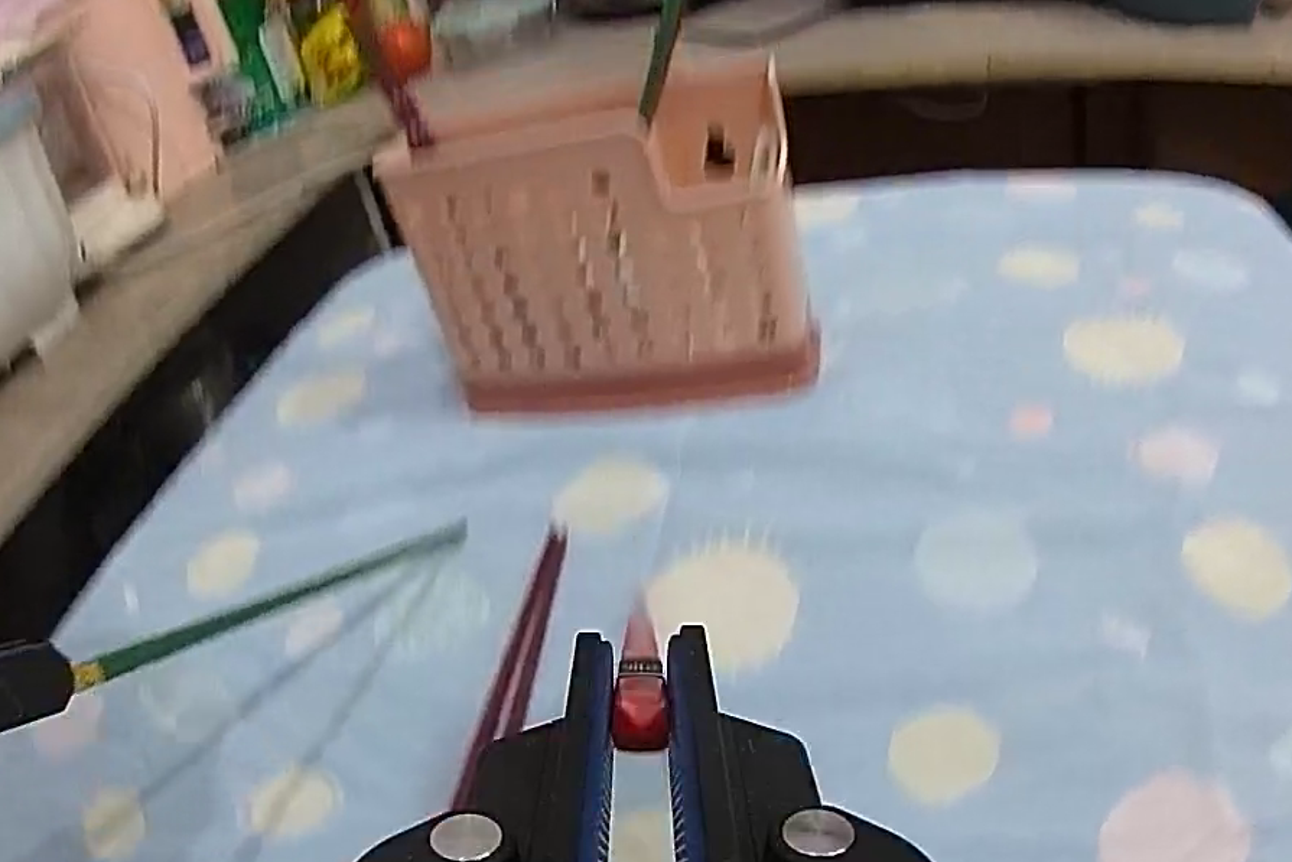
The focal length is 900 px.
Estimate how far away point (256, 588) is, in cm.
39.8
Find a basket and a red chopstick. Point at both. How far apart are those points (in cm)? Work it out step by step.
Basket: at (602, 263), depth ≈ 39.4 cm
Red chopstick: at (521, 654), depth ≈ 33.1 cm
Offset across the image ≈ 16.2 cm
Depth offset = 39.4 - 33.1 = 6.3 cm
Distance = √(offset across the image² + depth offset²) = √(16.2² + 6.3²) = 17.4 cm
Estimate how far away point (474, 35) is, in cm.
95.0
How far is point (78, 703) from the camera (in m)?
0.357
